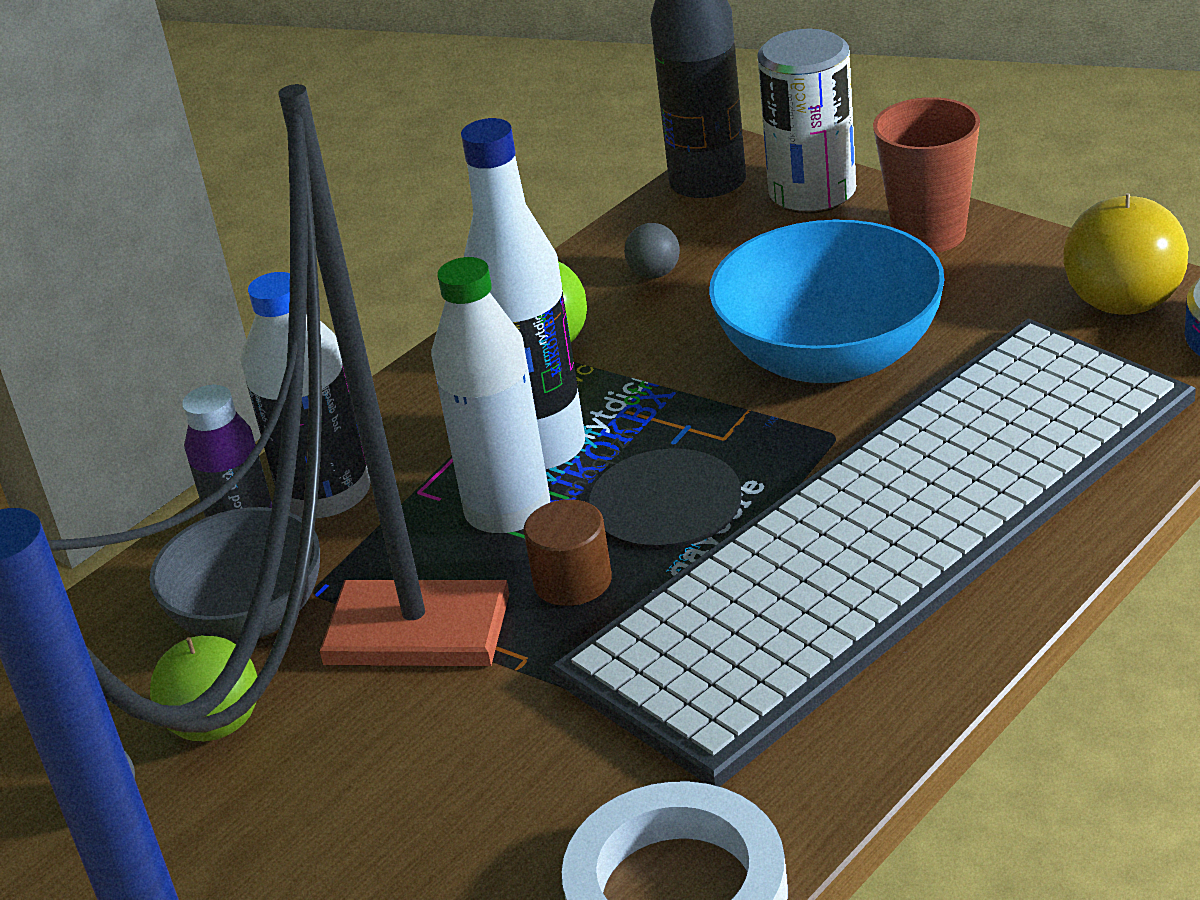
What's the spatial distance between pixel 847,264 and the cylinder seen at 568,552?
0.35 m

Camera distance of pixel 838,29?
3.72 m

Camera-to-pixel 1078,114 range?
3.48 m

Check if the bowl seen at 827,298 is closer to camera than the cylinder seen at 568,552. True or false?
false

